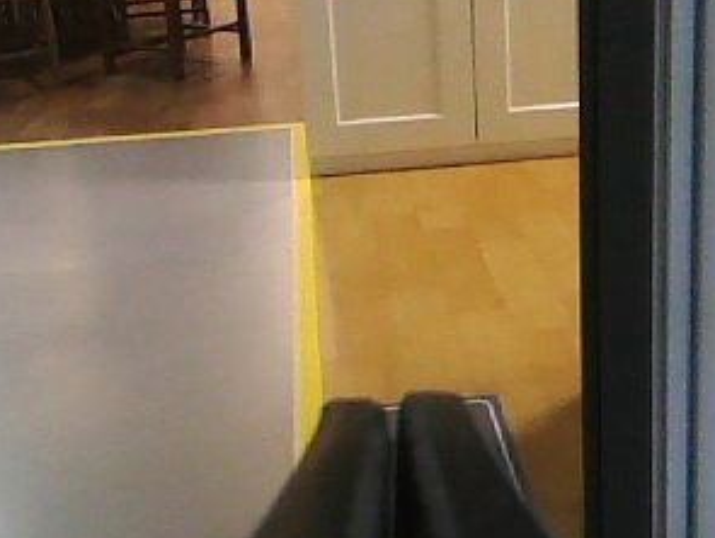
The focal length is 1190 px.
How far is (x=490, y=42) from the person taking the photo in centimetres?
351.0

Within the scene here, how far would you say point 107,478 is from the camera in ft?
6.569

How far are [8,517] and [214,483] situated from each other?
0.319m

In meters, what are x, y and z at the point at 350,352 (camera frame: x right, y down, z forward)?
(-0.014, 0.168, 2.439)

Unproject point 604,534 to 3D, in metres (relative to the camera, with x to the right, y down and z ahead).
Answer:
(0.145, 0.156, 0.717)

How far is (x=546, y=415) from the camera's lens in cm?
216.9

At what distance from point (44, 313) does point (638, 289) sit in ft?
7.129

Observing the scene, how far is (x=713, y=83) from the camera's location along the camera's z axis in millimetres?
601

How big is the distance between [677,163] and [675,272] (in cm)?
6.0

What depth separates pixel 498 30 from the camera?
3.499 m

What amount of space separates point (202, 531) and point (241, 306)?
83.7 cm

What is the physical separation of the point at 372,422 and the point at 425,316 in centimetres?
246.6

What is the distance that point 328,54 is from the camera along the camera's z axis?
350.1 cm

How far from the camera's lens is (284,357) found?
2358 millimetres

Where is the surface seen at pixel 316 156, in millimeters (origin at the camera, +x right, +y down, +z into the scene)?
(-125, -342, 3623)

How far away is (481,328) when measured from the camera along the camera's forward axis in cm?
250.5

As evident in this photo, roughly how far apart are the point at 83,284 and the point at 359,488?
278.8cm

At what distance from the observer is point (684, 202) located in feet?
2.059
